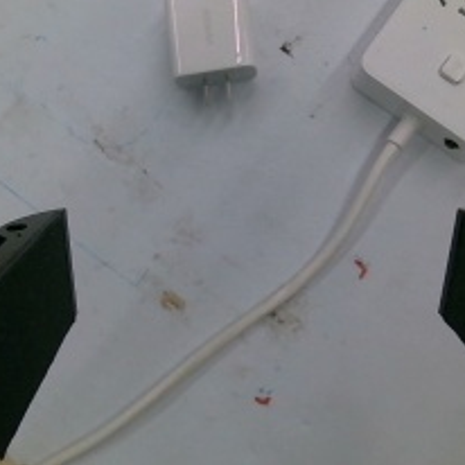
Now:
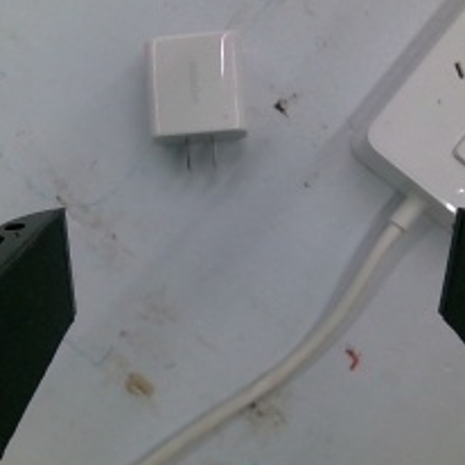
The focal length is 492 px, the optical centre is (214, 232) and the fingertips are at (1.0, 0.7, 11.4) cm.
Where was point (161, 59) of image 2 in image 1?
[179, 10]
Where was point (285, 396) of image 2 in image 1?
[302, 304]
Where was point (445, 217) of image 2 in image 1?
[440, 137]
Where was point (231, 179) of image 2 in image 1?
[245, 115]
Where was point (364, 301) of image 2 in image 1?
[369, 216]
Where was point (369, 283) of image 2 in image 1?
[372, 198]
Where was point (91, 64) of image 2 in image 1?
[119, 23]
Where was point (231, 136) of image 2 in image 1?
[243, 75]
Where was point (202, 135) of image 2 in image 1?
[218, 74]
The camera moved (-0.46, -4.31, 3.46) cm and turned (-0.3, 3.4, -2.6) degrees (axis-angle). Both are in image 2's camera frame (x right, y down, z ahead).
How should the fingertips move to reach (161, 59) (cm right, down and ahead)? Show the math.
Match in image 1: (179, 10)
Lens distortion: small
Corrected for the turn = (179, 10) rotated by (0.3, -3.4, 2.6) degrees = (160, 4)
Disparity in y = 4 − 59 = -55 px
Pixels from centre = 4 − 232 = -228 px
Depth = (focal length × move down − pixels from centre × move ahead) ÷ disparity = (492 × (-4.31) − (-228) × 3.46) ÷ (-55) = (-2120.52 − (-788.88)) ÷ (-55) = -1331.64 ÷ (-55) = 24.2 cm
Right of the camera = (x − centre x) × depth ÷ focal length = (161 − 214) × 24.2 ÷ 492 = -2.6 cm
Down from the camera = (y − centre y) × depth ÷ focal length = (59 − 232) × 24.2 ÷ 492 = -8.5 cm
From the fingertips = (right, down, depth) − fingertips = (-2.6, -8.5, 24.2) − (1.0, 0.7, 11.4) = (-3.6, -9.2, 12.8) cm
Between the fingers? no
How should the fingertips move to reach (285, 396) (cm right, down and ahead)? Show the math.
Match in image 1: (302, 304)
Lens distortion: small
Corrected for the turn = (302, 304) rotated by (0.3, -3.4, 2.6) degrees = (269, 304)
Disparity in y = 304 − 396 = -92 px
Pixels from centre = 304 − 232 = 72 px
Depth = (focal length × move down − pixels from centre × move ahead) ÷ disparity = (492 × (-4.31) − 72 × 3.46) ÷ (-92) = (-2120.52 − 249.12) ÷ (-92) = -2369.64 ÷ (-92) = 25.8 cm
Right of the camera = (x − centre x) × depth ÷ focal length = (285 − 214) × 25.8 ÷ 492 = 3.7 cm
Down from the camera = (y − centre y) × depth ÷ focal length = (396 − 232) × 25.8 ÷ 492 = 8.6 cm
From the fingertips = (right, down, depth) − fingertips = (3.7, 8.6, 25.8) − (1.0, 0.7, 11.4) = (2.7, 7.9, 14.4) cm
Between the fingers? no
